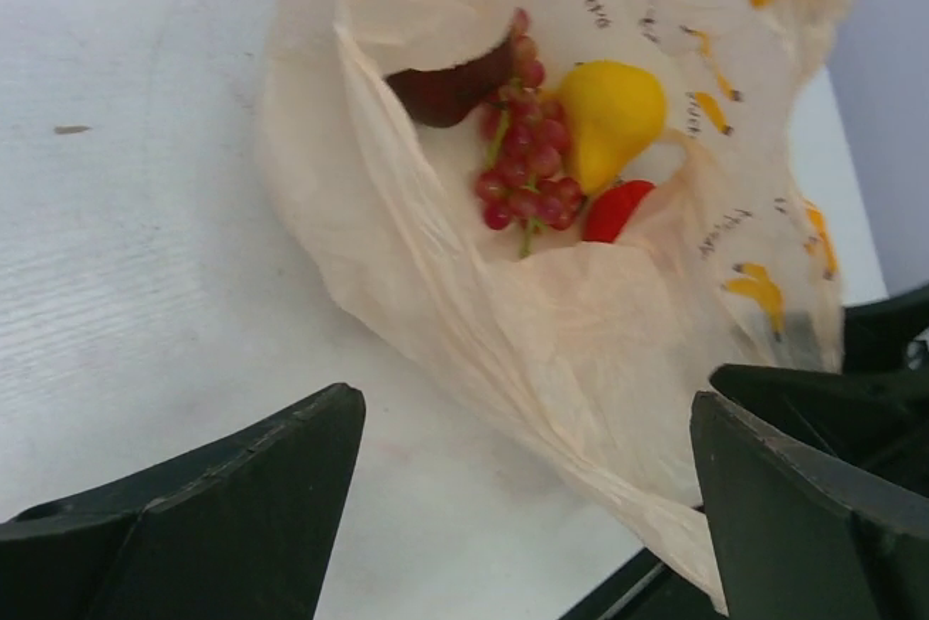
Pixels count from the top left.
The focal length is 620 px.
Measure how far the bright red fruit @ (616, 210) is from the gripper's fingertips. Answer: 10.3in.
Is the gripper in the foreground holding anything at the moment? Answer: Its dark jaws are wide apart with nothing clamped between them, though the right one appears to be up against the thin bag.
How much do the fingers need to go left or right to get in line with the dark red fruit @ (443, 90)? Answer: Left by 2.0in.
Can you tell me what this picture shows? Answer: A thin, pale printed bag lies open on a white surface with grapes, a yellow pear-shaped item and other produce-like items inside, with dark gripper jaws in the foreground.
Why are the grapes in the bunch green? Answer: They aren't; the grapes are red.
